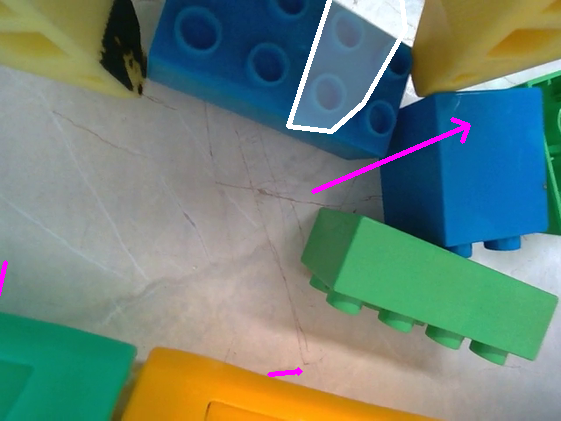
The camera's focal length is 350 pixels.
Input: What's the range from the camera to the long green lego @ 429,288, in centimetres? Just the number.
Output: 8.5
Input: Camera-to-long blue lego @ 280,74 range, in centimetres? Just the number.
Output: 8.1
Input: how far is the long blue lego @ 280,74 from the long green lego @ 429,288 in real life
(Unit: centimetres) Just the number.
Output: 6.4
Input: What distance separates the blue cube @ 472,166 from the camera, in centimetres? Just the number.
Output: 8.6
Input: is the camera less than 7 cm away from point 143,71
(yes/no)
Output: No
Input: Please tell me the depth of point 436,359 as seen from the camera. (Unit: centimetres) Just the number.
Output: 12.3
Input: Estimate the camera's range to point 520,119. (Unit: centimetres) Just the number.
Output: 8.9
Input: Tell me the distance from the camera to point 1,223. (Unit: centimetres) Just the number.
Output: 9.3
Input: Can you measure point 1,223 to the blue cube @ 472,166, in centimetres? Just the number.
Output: 12.6
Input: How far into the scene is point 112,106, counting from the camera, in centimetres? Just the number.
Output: 9.7
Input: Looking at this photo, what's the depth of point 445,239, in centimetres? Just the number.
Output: 8.7
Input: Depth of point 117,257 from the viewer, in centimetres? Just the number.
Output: 10.0
